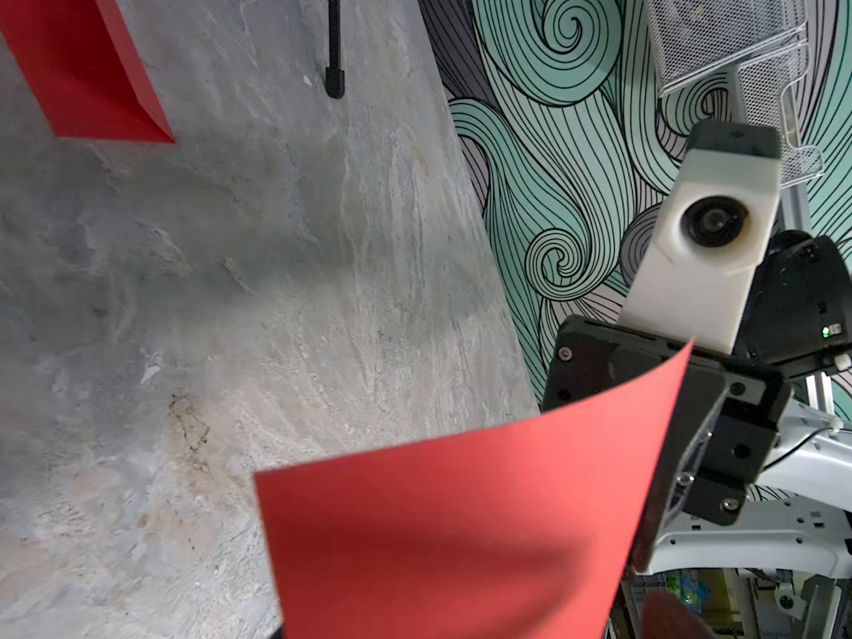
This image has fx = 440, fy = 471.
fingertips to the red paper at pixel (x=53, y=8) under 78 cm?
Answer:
yes
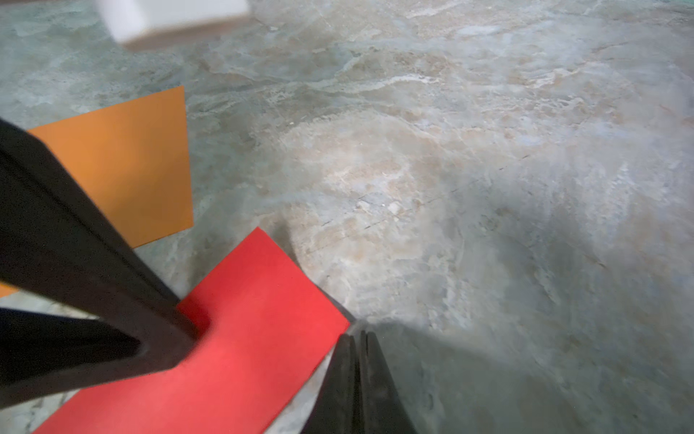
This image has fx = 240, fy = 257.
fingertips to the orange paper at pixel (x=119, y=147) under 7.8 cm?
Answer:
no
